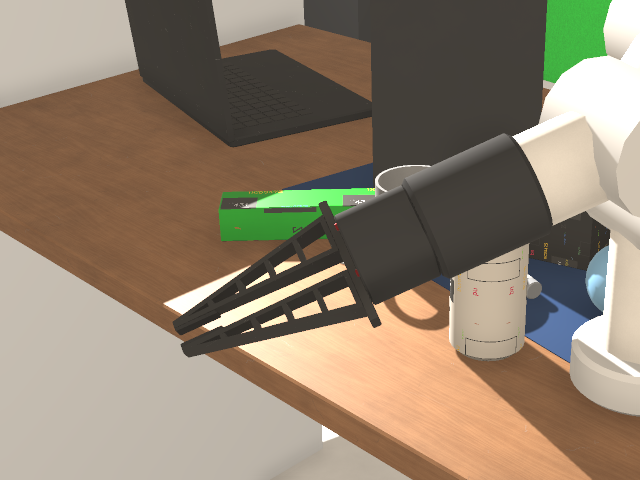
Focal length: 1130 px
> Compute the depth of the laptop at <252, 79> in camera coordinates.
159 centimeters
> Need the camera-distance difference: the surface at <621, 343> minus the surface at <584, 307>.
-15 centimeters
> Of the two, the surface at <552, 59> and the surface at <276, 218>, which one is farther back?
the surface at <552, 59>
